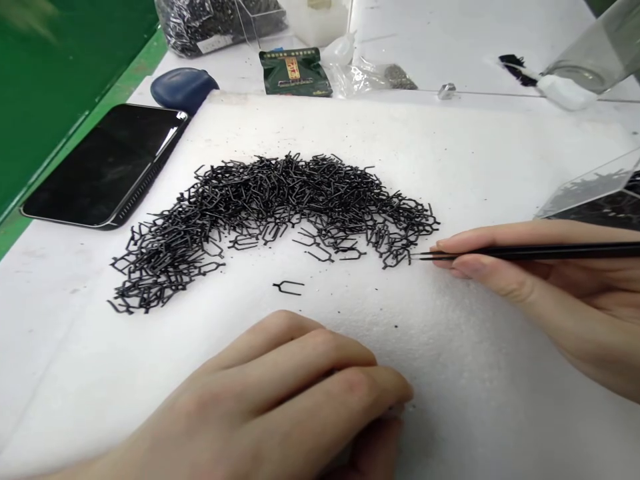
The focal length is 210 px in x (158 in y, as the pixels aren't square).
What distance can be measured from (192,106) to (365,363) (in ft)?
1.004

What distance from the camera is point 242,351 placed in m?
0.089

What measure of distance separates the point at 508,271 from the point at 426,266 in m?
0.048

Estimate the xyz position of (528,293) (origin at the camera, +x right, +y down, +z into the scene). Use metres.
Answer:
(0.092, 0.031, 0.089)

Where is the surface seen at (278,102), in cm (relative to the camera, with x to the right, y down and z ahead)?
(-4.0, -18.0, 21.2)

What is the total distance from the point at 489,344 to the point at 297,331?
115 mm

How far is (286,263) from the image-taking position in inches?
5.56

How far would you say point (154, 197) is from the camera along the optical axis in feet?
0.542

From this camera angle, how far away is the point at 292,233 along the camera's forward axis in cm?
14.9

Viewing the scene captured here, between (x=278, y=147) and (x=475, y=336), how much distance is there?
0.755ft

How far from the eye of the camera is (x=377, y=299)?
13.1 centimetres

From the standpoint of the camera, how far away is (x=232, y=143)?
187 millimetres

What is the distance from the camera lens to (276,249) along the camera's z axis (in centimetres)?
14.5

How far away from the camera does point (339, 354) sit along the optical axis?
87 millimetres

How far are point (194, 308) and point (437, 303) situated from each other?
0.149 metres

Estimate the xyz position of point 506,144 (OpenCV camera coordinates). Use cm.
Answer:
(16.6, -11.2, 18.2)

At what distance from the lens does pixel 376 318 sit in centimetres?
12.6

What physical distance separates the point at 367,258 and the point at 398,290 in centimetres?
3.3
